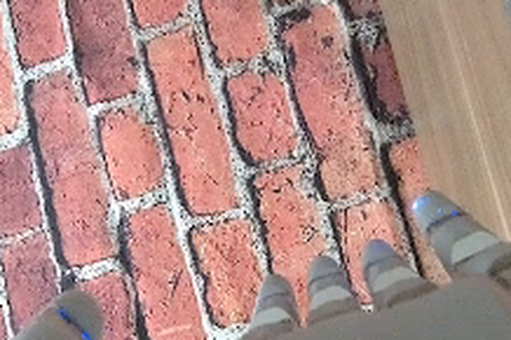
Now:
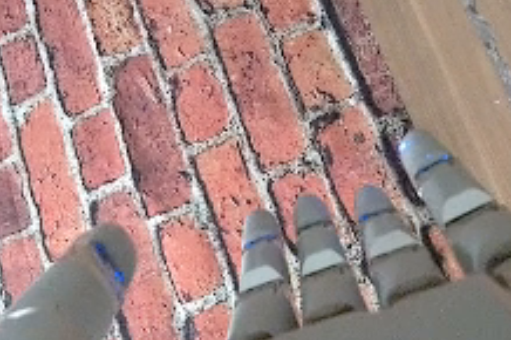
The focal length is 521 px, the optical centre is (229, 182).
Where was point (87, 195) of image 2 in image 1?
[23, 73]
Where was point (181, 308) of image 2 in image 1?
[117, 206]
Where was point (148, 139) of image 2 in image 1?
[95, 17]
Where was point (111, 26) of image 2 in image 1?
out of view
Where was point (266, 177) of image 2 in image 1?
[221, 73]
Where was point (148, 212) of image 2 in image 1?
[89, 98]
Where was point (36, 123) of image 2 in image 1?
out of view
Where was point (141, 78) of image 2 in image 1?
out of view
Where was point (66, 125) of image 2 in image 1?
out of view
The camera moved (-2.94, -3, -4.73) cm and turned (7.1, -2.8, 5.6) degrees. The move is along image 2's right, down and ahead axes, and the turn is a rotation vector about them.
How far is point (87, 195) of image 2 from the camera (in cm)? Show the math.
In image 1: (23, 73)
Lens distortion: small, but non-square pixels can throw off triangulation
Depth: about 63.0 cm
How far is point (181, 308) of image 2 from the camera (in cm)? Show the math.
In image 1: (117, 206)
Lens distortion: small, but non-square pixels can throw off triangulation
Depth: about 58.1 cm
